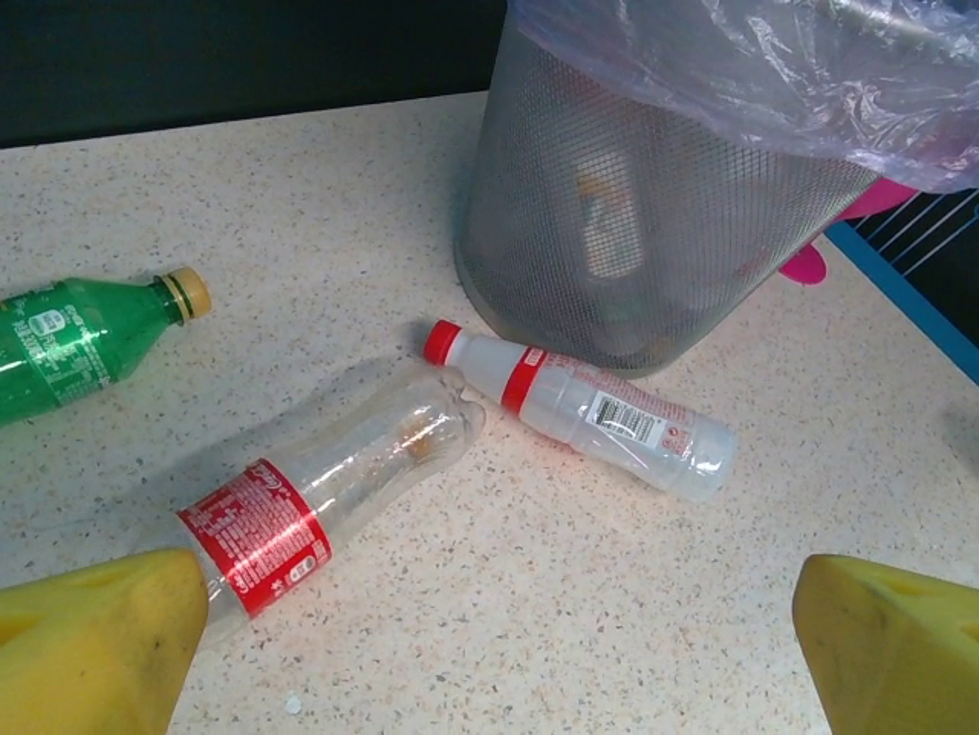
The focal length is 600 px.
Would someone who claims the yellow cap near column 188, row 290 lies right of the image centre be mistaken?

Yes

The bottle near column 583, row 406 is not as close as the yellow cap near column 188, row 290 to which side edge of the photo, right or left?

Left

